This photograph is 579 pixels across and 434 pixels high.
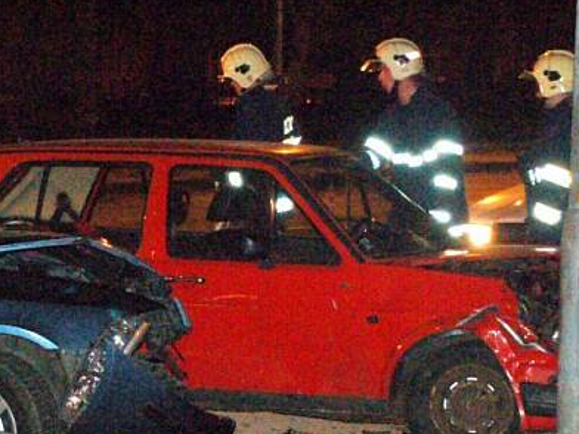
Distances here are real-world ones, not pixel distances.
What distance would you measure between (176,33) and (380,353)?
1420 inches

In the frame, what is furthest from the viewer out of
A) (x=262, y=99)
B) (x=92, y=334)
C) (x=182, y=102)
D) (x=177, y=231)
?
(x=182, y=102)

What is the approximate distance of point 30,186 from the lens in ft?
32.0

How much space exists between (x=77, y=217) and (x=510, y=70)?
1679 inches

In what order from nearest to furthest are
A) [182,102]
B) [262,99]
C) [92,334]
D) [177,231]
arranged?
[92,334]
[177,231]
[262,99]
[182,102]

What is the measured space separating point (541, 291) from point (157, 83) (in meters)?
35.0

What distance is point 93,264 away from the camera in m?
8.38

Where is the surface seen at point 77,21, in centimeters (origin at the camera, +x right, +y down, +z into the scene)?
(-423, -391, 3664)

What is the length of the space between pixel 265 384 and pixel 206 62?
36323 mm

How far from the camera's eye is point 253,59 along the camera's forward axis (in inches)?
489

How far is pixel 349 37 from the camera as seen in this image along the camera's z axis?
49.4 metres

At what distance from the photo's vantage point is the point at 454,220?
37.7ft

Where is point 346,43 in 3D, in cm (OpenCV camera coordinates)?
(153, -467, 4969)

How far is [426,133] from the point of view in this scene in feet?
37.8

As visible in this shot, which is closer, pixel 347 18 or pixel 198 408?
pixel 198 408

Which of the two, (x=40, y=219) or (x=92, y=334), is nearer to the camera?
(x=92, y=334)

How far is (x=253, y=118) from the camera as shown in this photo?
12.3m

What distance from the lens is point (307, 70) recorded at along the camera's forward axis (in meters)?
46.8

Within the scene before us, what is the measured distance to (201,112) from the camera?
4111cm

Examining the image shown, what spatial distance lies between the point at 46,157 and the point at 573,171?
329cm

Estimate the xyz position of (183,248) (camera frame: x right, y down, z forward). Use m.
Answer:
(-0.53, 0.16, 9.27)

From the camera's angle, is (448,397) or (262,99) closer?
(448,397)

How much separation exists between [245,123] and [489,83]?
3890cm
